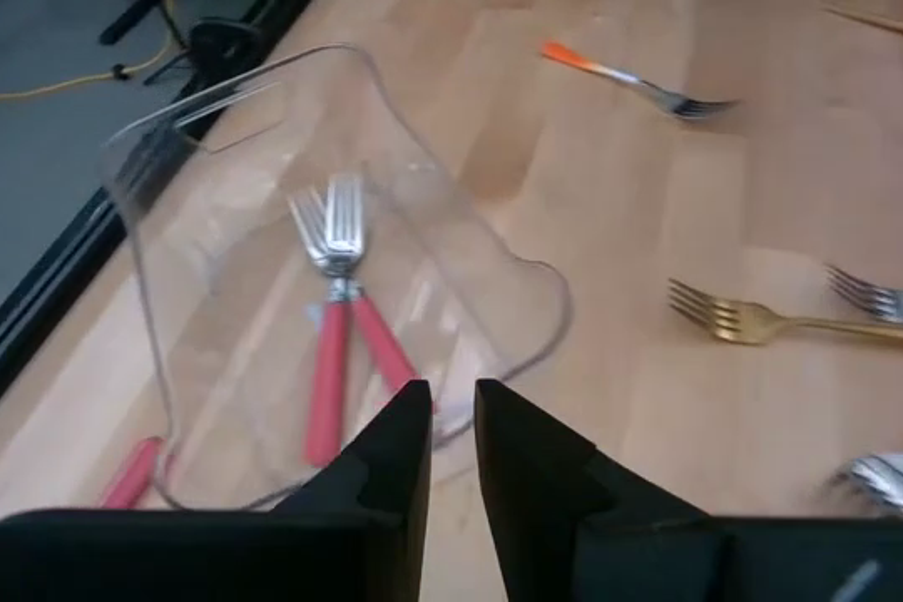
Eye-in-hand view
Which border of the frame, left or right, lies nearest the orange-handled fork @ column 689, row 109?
Right.
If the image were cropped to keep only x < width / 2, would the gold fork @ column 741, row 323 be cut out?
Yes.
